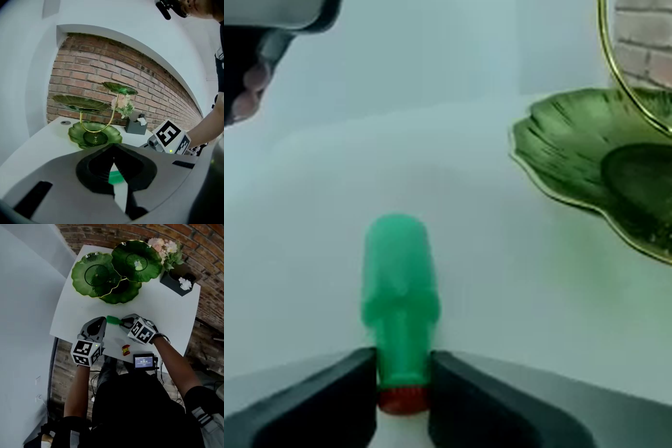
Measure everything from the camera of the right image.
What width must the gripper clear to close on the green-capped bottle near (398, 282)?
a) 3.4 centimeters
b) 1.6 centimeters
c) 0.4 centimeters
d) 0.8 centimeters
a)
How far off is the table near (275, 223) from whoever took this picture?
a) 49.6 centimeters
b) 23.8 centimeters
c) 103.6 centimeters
b)
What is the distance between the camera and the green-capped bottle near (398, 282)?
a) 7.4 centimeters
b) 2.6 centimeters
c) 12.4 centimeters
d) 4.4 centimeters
c)
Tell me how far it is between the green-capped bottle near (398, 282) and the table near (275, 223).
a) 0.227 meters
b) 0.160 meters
b)
